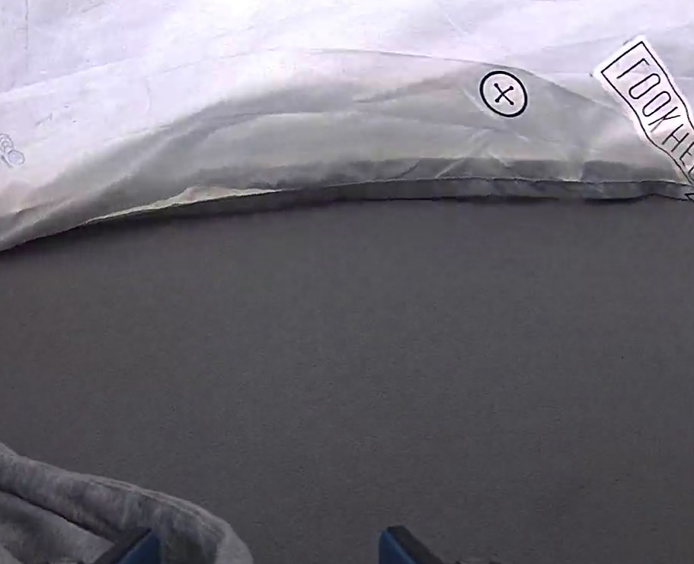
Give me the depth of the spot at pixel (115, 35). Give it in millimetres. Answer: around 253 millimeters
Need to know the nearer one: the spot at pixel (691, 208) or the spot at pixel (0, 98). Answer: the spot at pixel (0, 98)
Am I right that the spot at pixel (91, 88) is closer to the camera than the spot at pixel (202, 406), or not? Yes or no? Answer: no
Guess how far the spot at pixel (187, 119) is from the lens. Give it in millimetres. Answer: around 300 millimeters
